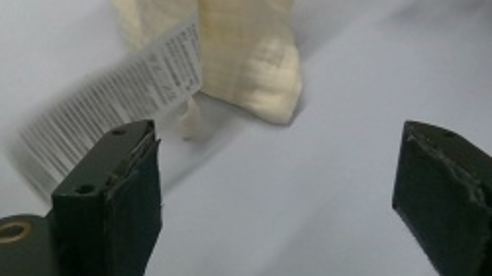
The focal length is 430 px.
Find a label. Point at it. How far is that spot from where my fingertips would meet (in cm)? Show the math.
Where the fingertips would meet: pixel (288, 170), depth ≈ 11.2 cm
Label: pixel (153, 81), depth ≈ 16.0 cm
Forward = object depth − fingertip depth = 16.0 − 11.2 = 4.8 cm
Right of the fingertips ≈ -4.6 cm
Down from the fingertips ≈ -3.3 cm
Total distance = √(forward² + right² + down²) = √(4.8² + (-4.6)² + (-3.3)²) = 7.4 cm
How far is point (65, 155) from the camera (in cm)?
14.7
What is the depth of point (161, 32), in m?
0.17
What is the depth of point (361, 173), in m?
0.18
